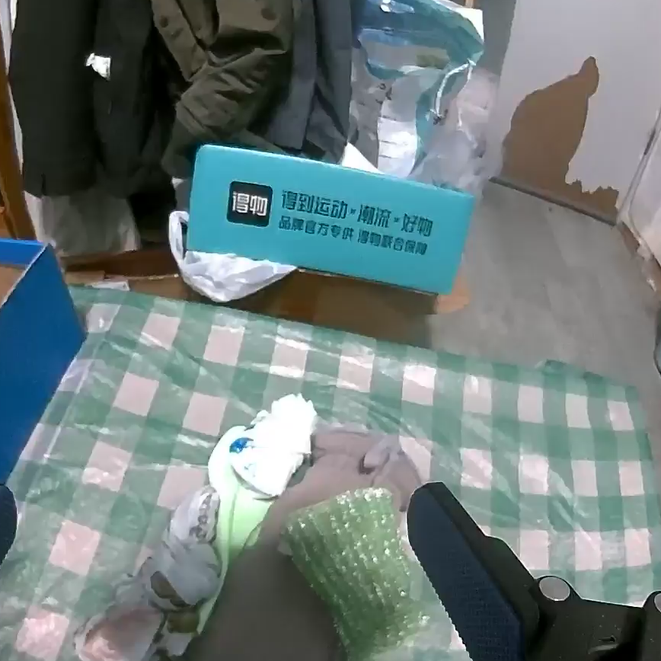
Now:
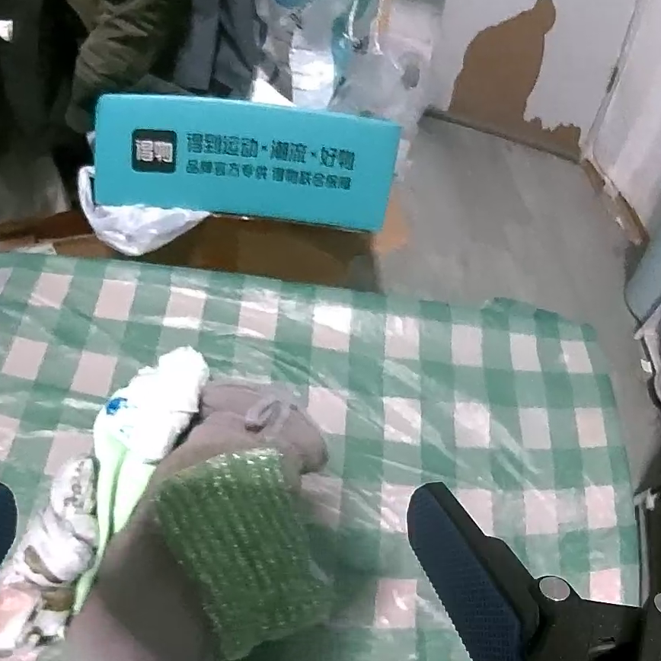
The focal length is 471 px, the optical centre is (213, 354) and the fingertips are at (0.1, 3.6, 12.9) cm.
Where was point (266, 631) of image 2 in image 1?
[380, 648]
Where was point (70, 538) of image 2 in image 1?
[197, 565]
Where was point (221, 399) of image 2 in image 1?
[333, 443]
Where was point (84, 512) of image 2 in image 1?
[206, 541]
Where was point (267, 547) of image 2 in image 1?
[384, 573]
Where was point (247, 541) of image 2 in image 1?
[368, 567]
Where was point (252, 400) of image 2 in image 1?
[367, 445]
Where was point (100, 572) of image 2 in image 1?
[223, 597]
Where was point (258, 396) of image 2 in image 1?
[371, 441]
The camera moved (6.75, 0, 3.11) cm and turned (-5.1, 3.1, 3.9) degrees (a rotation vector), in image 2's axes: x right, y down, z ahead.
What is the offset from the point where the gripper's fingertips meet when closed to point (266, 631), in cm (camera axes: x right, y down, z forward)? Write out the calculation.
In image 1: (380, 648)
Lens distortion: too large to triangulate
Depth by eye ≈ 20.7 cm
Right of the camera ≈ 2.7 cm
Down from the camera ≈ 14.0 cm
Offset = (right, down, depth) − fingertips = (2.7, 14.0, 20.7) − (0.1, 3.6, 12.9) = (2.6, 10.4, 7.8) cm
Would closing now pinch that exact spot? no
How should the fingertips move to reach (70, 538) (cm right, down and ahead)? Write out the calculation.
In image 1: (197, 565)
Lens distortion: too large to triangulate
Depth by eye ≈ 24.7 cm
Right of the camera ≈ -8.2 cm
Down from the camera ≈ 10.6 cm
Offset = (right, down, depth) − fingertips = (-8.2, 10.6, 24.7) − (0.1, 3.6, 12.9) = (-8.3, 7.0, 11.8) cm
Would closing now pinch that exact spot? no
